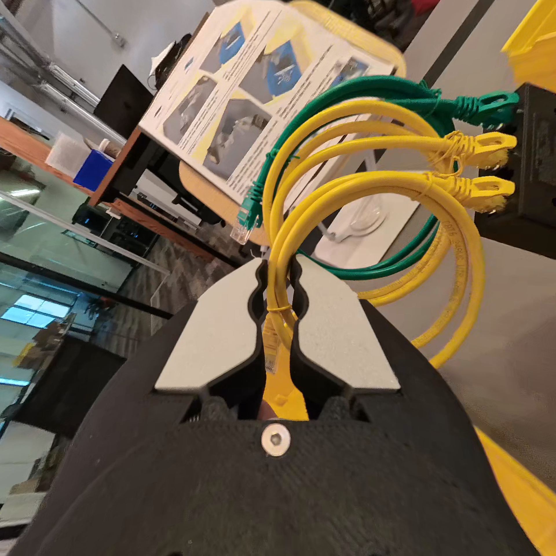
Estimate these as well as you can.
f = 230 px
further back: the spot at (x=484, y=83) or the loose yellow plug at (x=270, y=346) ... The spot at (x=484, y=83).
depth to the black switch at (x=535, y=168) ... 0.115 meters.
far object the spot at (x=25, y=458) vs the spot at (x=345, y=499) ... The spot at (x=25, y=458).
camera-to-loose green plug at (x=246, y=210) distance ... 0.149 meters.
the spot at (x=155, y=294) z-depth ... 4.065 meters.
